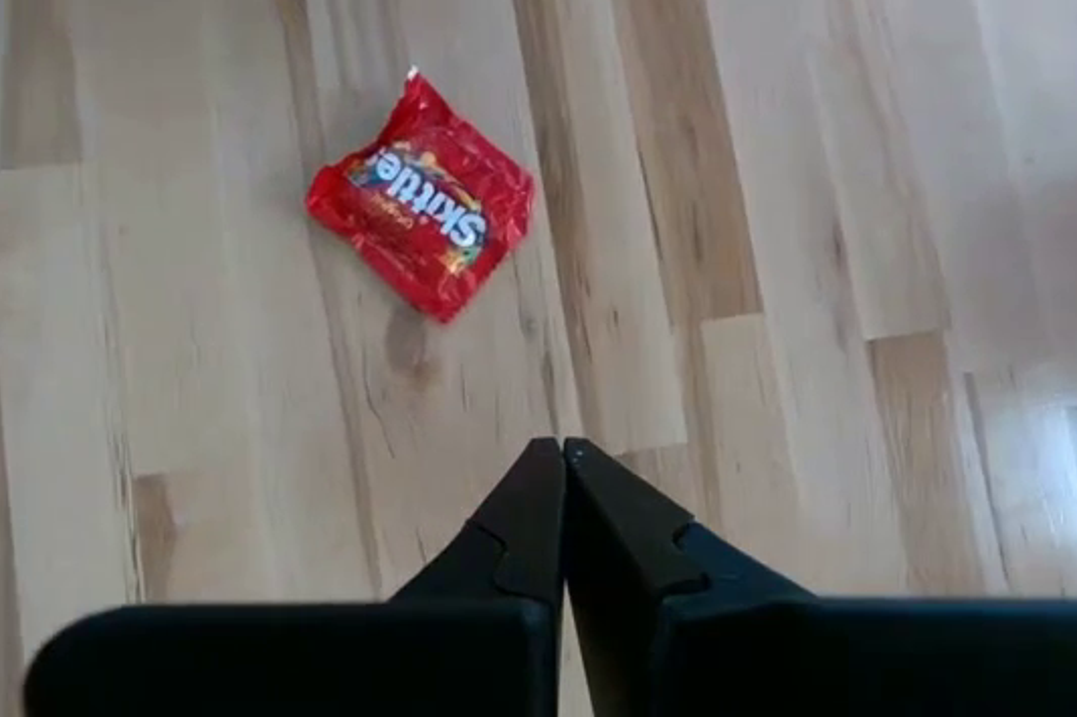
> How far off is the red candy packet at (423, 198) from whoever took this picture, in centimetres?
25.9 cm
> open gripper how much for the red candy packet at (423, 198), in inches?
2.7 in
